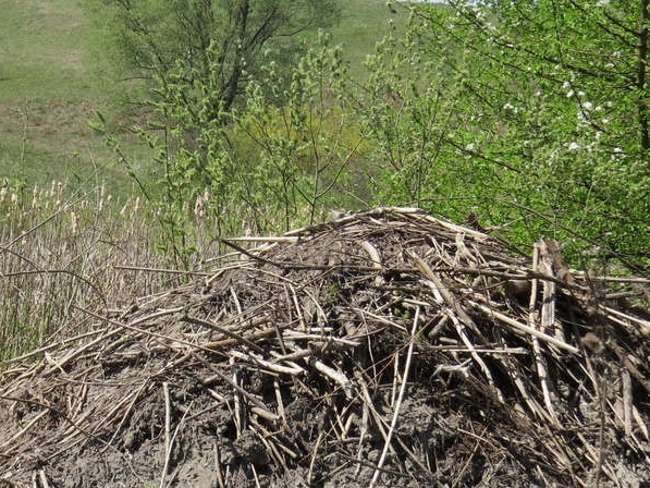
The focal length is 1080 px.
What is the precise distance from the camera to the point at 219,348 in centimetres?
558

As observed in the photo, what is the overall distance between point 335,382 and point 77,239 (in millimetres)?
4483

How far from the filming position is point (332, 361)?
5.49 meters

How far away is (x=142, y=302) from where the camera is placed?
250 inches

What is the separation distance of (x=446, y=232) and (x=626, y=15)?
2842 millimetres

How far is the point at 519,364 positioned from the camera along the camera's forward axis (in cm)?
584

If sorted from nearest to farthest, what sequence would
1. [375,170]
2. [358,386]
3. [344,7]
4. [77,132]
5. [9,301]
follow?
[358,386]
[9,301]
[375,170]
[77,132]
[344,7]

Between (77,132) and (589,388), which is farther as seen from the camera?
(77,132)

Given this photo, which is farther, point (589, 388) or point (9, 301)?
point (9, 301)

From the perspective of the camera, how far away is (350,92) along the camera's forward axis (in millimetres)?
10063

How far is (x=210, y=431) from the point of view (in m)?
5.20

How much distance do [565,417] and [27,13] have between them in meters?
58.3

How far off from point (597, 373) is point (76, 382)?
2.73 meters

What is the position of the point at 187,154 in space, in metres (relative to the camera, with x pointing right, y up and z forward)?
(-1.07, 0.70, 8.42)

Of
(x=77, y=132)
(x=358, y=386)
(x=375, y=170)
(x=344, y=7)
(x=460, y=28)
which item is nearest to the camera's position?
(x=358, y=386)

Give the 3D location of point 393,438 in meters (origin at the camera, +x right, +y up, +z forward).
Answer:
(0.32, -0.93, 5.22)

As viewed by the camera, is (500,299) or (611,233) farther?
(611,233)

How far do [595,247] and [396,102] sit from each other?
2.91m

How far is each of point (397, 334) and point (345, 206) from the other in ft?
20.8

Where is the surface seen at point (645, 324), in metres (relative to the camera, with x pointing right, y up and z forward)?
(1.80, -0.45, 6.33)

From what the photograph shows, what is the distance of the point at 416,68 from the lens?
11150 mm

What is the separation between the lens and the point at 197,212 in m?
9.59

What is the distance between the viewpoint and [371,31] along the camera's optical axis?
2205 inches
